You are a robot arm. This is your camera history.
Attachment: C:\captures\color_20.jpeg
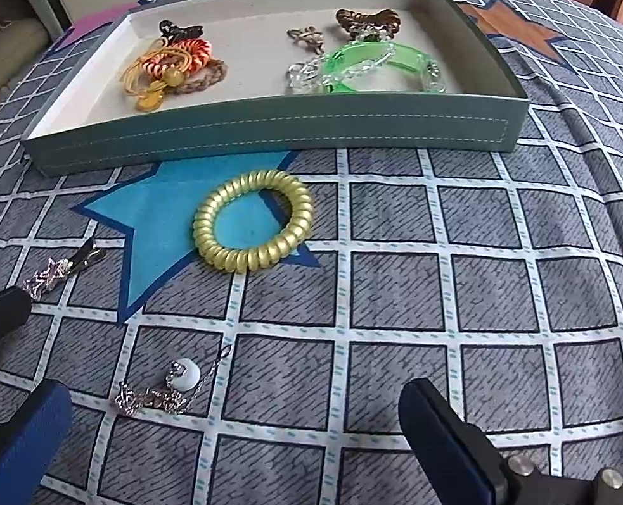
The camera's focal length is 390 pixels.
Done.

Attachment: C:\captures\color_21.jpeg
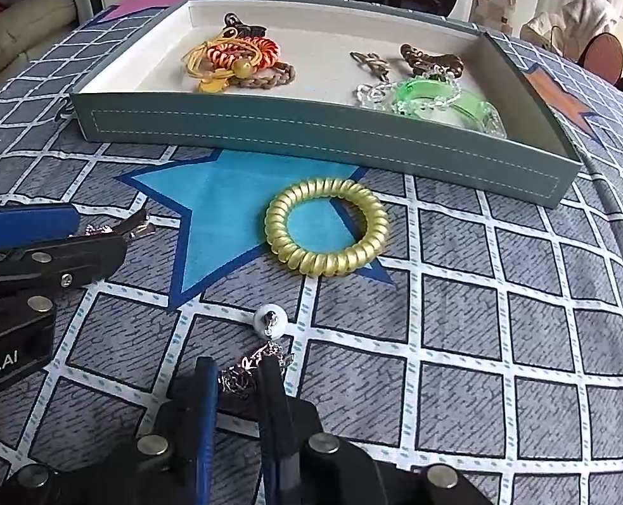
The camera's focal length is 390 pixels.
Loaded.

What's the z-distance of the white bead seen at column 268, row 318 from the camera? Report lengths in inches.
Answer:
5.5 inches
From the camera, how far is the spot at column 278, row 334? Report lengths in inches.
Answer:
5.4 inches
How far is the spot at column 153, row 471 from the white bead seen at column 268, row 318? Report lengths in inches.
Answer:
3.1 inches
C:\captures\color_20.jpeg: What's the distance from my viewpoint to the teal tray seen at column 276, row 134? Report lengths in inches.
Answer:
7.5 inches
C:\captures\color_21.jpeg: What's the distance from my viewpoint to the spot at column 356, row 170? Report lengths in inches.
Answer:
7.9 inches
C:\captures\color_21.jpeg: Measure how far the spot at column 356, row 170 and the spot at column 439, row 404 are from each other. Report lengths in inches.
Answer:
4.8 inches
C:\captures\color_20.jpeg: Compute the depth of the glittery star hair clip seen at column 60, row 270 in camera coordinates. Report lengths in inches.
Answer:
6.4 inches
